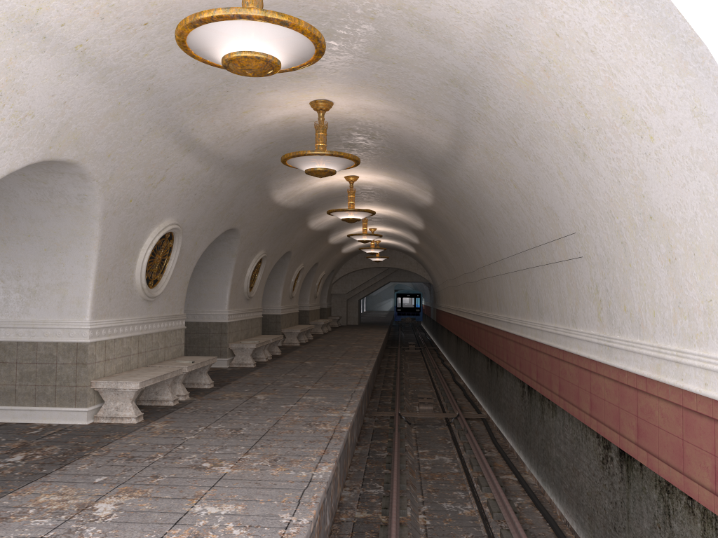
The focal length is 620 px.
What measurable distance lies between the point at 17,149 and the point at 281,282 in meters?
14.2

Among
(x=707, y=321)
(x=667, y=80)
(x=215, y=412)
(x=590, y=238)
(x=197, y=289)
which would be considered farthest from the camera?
(x=197, y=289)

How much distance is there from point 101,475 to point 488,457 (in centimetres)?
647

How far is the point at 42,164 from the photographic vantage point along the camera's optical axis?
624 centimetres

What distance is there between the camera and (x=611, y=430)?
5.46 metres

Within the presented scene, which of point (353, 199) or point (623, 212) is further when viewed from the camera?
point (353, 199)

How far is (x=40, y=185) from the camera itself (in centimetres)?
678

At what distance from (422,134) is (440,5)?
3.69 metres

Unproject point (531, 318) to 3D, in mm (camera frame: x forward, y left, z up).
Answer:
(8736, -2428, -695)

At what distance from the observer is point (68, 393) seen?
7.45 m

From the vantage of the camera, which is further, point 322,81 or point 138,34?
point 322,81

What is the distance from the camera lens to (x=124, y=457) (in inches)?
233

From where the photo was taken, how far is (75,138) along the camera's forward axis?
19.3 feet

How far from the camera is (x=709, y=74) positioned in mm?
2956

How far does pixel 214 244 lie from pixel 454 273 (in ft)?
27.4

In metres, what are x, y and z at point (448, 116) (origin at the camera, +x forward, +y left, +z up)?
(7.02, -1.01, 1.72)

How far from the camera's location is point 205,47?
4100 mm

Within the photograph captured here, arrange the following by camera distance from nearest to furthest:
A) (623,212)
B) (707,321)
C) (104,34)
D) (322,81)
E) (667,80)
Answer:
(667,80) → (707,321) → (623,212) → (104,34) → (322,81)

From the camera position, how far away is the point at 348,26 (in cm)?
556

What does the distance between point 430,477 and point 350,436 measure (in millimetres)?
2398

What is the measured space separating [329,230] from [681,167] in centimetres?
1656

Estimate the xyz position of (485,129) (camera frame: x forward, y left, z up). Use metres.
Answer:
(6.56, -1.33, 1.47)
